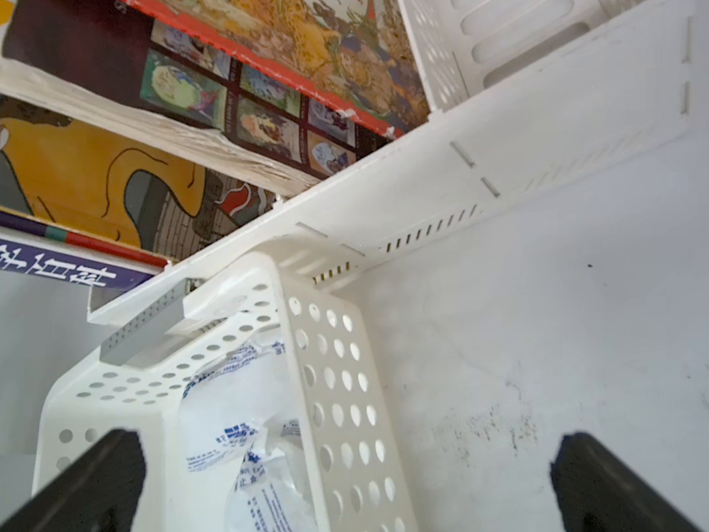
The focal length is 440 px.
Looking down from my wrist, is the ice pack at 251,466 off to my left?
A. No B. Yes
B.
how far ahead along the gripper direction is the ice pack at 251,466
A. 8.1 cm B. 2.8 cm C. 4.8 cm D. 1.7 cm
A.
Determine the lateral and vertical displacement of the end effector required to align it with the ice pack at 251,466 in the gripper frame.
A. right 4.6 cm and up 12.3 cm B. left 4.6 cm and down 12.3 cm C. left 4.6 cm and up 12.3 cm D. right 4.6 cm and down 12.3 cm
B.
